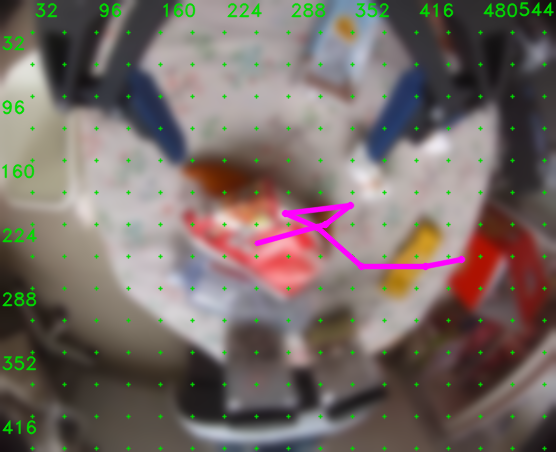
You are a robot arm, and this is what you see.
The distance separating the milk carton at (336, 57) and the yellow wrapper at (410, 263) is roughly 29.8 centimeters.
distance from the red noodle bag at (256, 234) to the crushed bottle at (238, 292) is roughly 7.2 centimeters
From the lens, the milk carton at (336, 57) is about 14.4 centimeters away.
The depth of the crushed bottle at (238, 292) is 22.7 centimeters.
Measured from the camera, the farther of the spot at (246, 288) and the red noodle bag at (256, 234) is the spot at (246, 288).
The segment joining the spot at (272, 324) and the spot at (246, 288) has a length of 6.7 centimeters.
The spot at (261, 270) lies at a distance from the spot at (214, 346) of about 21.0 centimeters.
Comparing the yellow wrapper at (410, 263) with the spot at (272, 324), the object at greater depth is the yellow wrapper at (410, 263).
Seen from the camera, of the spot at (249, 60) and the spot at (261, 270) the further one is the spot at (261, 270).
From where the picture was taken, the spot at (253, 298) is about 23.4 centimeters away.
